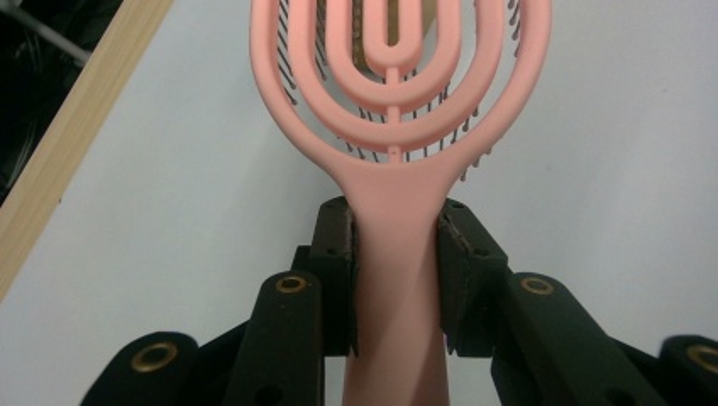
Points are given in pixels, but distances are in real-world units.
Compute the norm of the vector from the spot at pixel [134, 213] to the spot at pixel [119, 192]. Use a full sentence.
Measured point to point, the spot at pixel [134, 213] and the spot at pixel [119, 192] are 26mm apart.

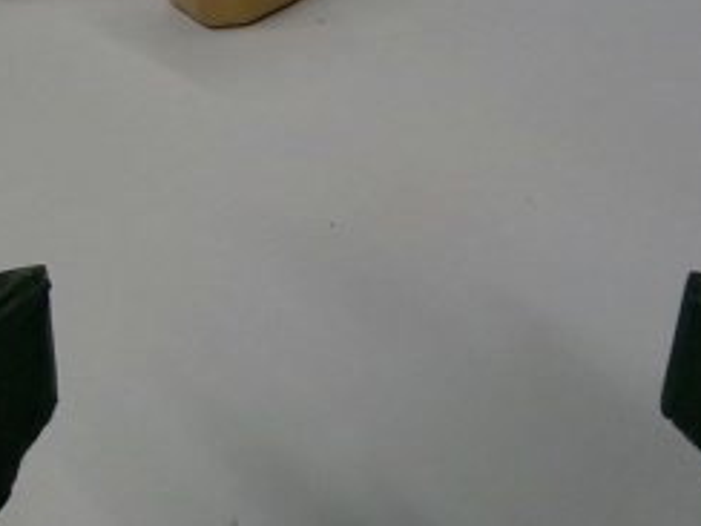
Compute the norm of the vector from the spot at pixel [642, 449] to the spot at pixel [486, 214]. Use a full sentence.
Measured point to point, the spot at pixel [642, 449] and the spot at pixel [486, 214] are 81mm apart.

